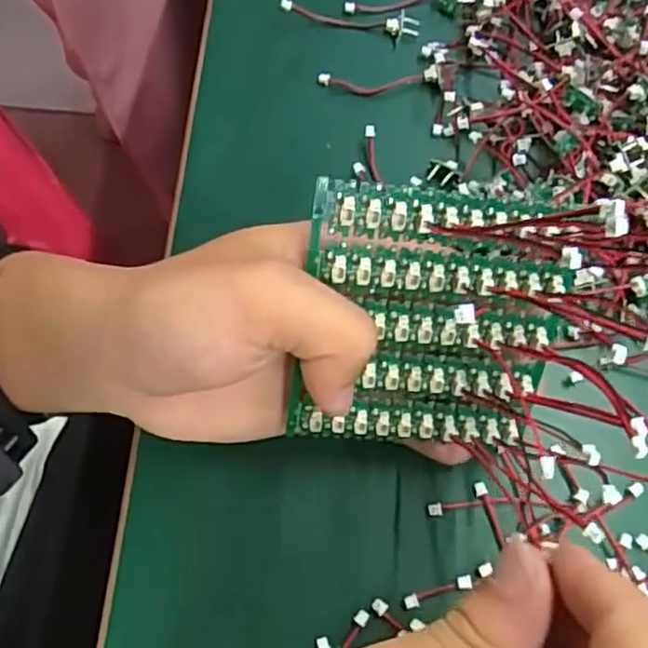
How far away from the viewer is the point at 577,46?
311mm

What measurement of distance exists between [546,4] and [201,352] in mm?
257

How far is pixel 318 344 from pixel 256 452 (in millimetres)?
94

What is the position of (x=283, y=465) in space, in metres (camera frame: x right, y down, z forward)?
(-0.016, 0.055, 0.265)

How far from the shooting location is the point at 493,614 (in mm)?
152

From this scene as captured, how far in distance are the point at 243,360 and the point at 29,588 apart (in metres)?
0.263

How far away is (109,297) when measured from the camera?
208mm

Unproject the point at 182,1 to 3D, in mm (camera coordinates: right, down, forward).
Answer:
(-145, -330, 698)

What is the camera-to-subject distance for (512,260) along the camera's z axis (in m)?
0.208

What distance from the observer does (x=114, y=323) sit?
20.1cm

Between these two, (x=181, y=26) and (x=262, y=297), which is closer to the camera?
(x=262, y=297)

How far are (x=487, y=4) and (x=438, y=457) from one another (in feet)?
0.722

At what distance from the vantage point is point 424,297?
211 millimetres

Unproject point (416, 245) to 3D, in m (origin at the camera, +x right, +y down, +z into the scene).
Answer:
(0.027, -0.023, 0.201)

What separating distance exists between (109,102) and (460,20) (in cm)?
56.2

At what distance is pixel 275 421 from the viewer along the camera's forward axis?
0.237m

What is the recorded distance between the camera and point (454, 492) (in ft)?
0.838

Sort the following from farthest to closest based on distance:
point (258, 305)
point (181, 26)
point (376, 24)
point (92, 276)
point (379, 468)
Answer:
1. point (181, 26)
2. point (376, 24)
3. point (379, 468)
4. point (92, 276)
5. point (258, 305)

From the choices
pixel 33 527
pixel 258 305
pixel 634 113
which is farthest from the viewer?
pixel 33 527

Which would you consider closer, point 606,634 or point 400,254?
point 606,634

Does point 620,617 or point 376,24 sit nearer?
point 620,617

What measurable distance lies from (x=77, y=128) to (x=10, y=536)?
3.321 ft

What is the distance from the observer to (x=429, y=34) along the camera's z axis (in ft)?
1.099
